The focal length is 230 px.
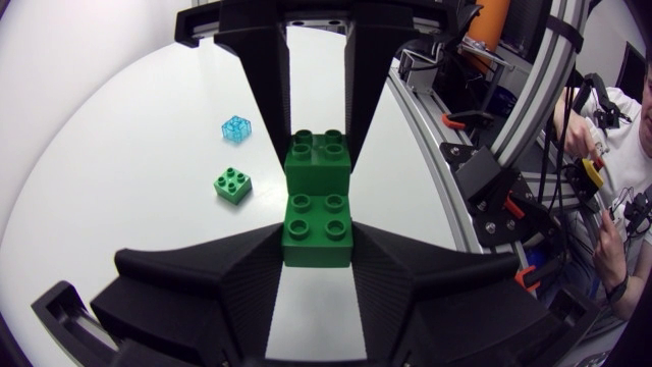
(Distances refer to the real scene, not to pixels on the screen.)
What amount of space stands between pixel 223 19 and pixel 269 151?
230 mm

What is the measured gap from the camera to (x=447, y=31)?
0.099 m

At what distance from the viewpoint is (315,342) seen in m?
0.157

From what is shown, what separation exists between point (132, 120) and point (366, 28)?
18.37 inches

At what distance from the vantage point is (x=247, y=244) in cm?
6.7

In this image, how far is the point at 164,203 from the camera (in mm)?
238

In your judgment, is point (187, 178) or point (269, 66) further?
point (187, 178)

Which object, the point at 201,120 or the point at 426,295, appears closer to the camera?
the point at 426,295

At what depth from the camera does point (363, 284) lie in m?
0.075

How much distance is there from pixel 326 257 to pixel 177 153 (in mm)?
291

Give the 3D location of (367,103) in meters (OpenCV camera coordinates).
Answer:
(0.025, -0.030, 0.105)

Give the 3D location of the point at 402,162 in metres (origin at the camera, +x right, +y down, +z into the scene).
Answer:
(0.126, -0.005, 0.318)

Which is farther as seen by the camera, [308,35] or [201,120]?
[308,35]

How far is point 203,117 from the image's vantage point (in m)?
0.359

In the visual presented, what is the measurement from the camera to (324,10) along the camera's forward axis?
0.328 feet

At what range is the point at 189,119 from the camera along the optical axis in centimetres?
35.4

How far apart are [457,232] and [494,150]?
4.09 inches

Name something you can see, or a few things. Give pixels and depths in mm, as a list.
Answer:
- small green brick (233, 184): 243 mm
